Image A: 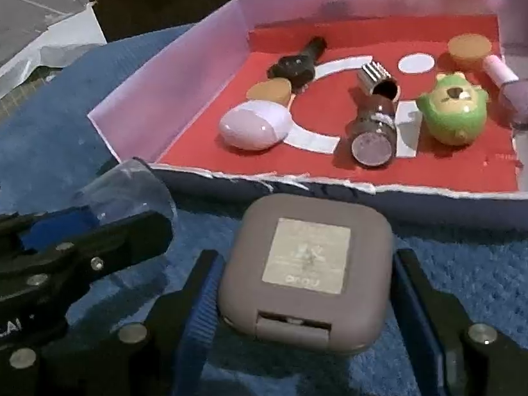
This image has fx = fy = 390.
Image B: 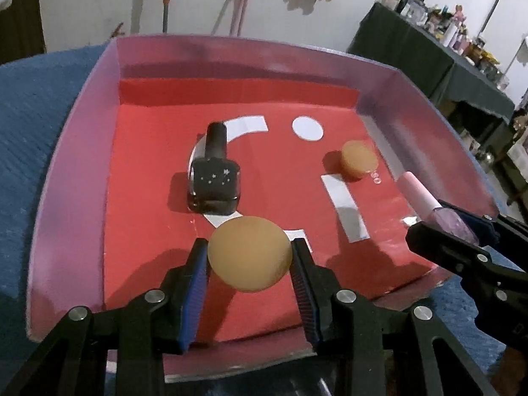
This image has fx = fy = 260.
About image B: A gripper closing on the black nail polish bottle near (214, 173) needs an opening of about three centimetres.
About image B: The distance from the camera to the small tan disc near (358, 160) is twenty-two centimetres.
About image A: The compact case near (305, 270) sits ten centimetres from the camera.
